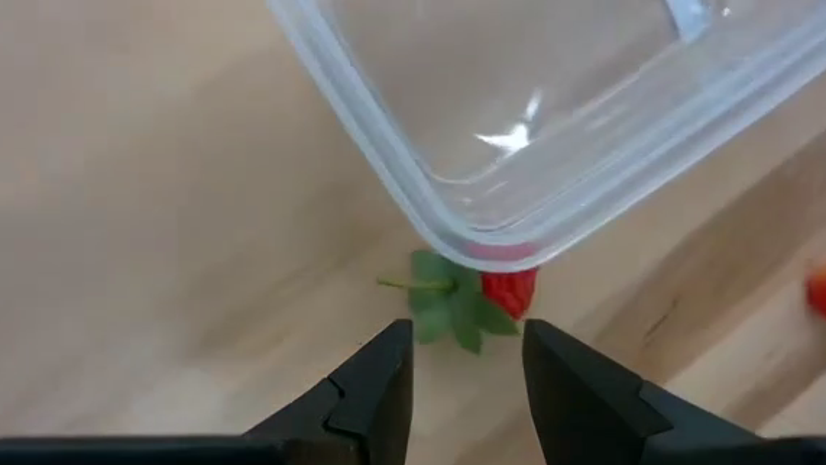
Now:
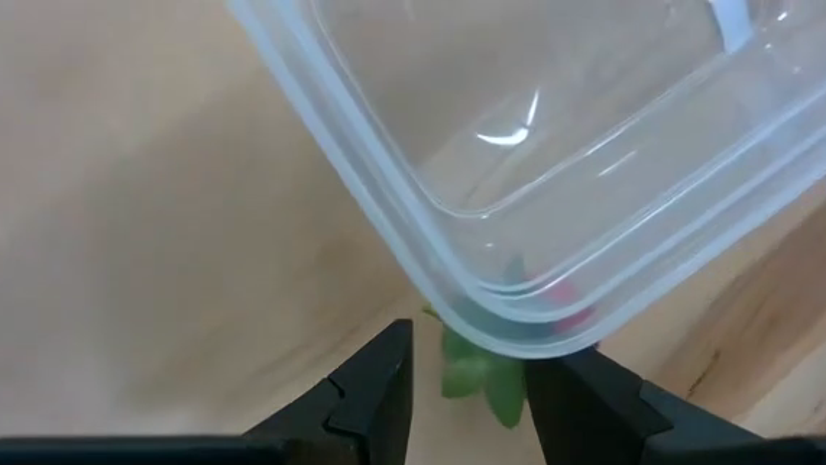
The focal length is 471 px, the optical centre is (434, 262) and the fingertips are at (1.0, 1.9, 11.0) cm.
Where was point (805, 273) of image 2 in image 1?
[757, 232]
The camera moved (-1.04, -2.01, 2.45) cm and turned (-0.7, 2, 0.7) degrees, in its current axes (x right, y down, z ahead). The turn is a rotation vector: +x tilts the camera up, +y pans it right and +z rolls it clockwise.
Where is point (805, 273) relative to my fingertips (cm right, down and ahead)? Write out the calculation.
Same point in image 1: (757, 232)
Lens distortion: small
Corrected for the turn = (757, 232) rotated by (0.7, -2, -0.7) degrees = (733, 223)
Parallax in x = 733 - 805 = -72 px
Pixels from centre = 733 - 434 = 299 px
Depth = (focal length × move right - pixels from centre × move ahead) / parallax = (471 × (-1.04) - 299 × 2.45) / (-72) = (-489.84 - 732.55) / (-72) = -1222.39 / (-72) = 17.0 cm
Right of the camera ≈ 13.6 cm
Down from the camera ≈ 0.4 cm
From the fingertips = (right, down, depth) - fingertips = (13.6, 0.4, 17.0) - (1.0, 1.9, 11.0) = (12.6, -1.5, 6.0) cm
If I closed now, would that point be between the fingertips? no
